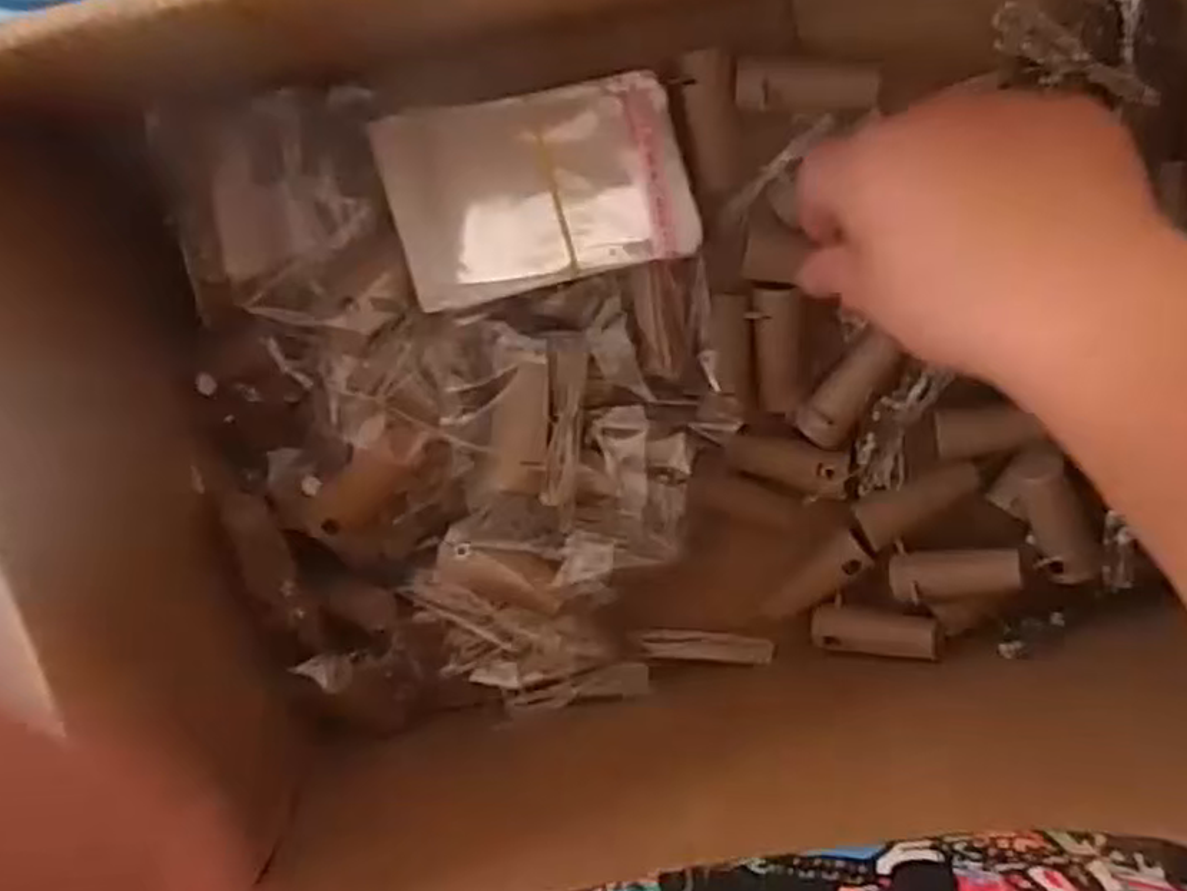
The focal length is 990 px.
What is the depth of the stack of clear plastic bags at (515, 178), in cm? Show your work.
Edge pixels: (391, 218), (679, 150)
True size: about 10.3 cm
Size in the image = sqrt((679 - 391)^2 + (218 - 150)^2) = 296 px
Depth = focal length * true size / size in the image = 990 * 10.3 / 296 = 34.4 cm
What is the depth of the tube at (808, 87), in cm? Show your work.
Edge pixels: (735, 84), (880, 91)
True size: about 5.2 cm
Size in the image = sqrt((880 - 735)^2 + (91 - 84)^2) = 145 px
Depth = focal length * true size / size in the image = 990 * 5.2 / 145 = 35.5 cm
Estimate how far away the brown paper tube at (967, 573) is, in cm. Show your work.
Edge pixels: (887, 579), (1030, 574)
True size: about 5.6 cm
Size in the image = sqrt((1030 - 887)^2 + (579 - 574)^2) = 143 px
Depth = focal length * true size / size in the image = 990 * 5.6 / 143 = 38.8 cm
